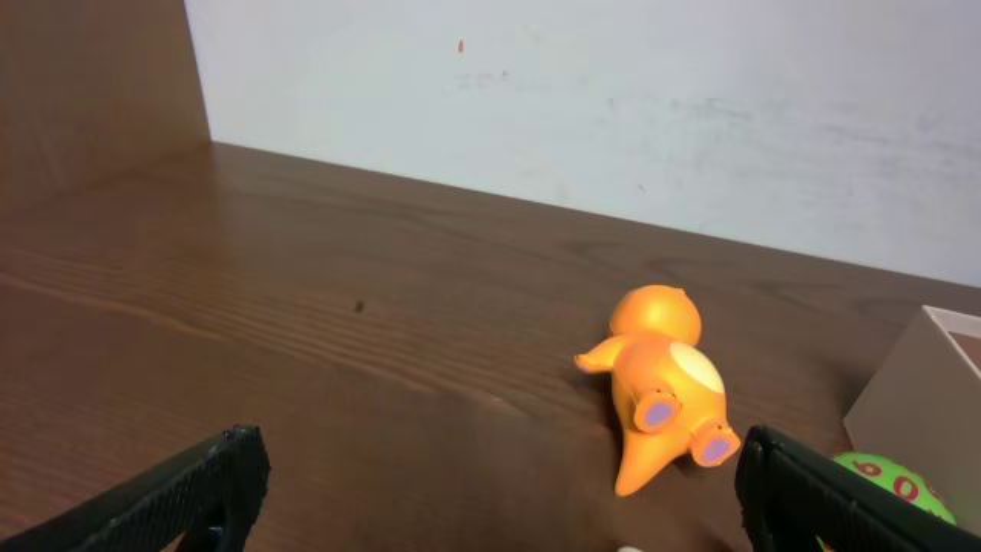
How far left or right of the fingertips is the orange rubber animal? (Unit: metres) Roughly is fine.

right: 0.09m

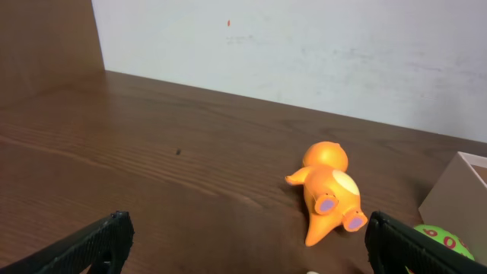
How far left or right of the fingertips is the orange rubber animal? (Unit: metres) Roughly is fine.

right: 0.09m

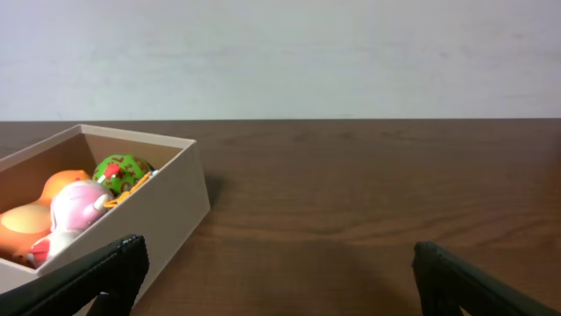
How far left or right of the fingertips is the pink toy located at (79, 209)? (Unit: metres) Roughly is fine.

left: 0.19m

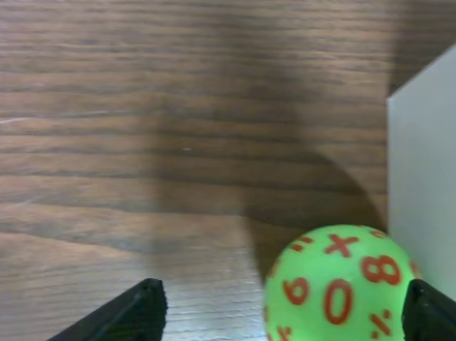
How far left or right of the fingertips is the green ball? (Unit: metres) Roughly is fine.

right: 0.02m

